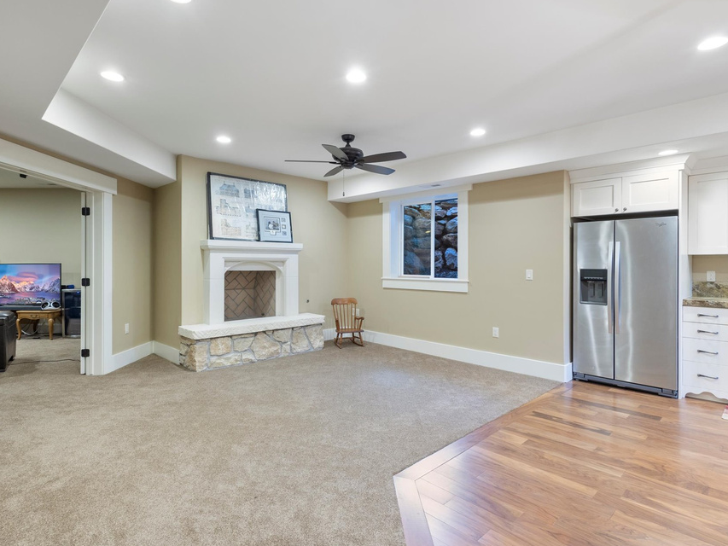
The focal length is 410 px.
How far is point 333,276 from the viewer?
6495 mm

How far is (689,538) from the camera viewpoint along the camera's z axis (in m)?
1.92

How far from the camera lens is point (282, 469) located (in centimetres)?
243

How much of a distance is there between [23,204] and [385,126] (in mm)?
6710

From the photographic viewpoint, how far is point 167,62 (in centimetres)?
255

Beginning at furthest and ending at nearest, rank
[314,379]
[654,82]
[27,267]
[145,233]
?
1. [27,267]
2. [145,233]
3. [314,379]
4. [654,82]

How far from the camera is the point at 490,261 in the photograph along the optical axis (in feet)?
16.4

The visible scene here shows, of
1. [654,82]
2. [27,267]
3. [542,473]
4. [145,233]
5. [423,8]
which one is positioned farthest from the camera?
[27,267]

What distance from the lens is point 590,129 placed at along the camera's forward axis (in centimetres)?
380

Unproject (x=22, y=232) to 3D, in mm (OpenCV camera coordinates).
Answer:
(-5894, -700, 6750)

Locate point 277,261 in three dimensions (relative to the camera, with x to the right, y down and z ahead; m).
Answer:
(-1.22, -0.16, 5.65)

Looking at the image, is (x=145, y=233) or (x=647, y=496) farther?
(x=145, y=233)

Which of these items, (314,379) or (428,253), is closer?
(314,379)

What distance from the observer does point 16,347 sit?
18.4ft

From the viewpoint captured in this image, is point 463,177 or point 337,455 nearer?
point 337,455

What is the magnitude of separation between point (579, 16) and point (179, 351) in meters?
4.86

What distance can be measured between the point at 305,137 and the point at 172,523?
3.43 m

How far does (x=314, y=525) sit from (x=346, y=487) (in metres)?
0.36

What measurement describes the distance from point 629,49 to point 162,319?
5.40 m

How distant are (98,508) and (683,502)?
2999mm

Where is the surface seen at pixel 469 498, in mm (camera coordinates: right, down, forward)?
(556, 1197, 2192)

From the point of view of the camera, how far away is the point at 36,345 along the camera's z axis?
5.88 metres

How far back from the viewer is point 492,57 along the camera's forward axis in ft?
8.50
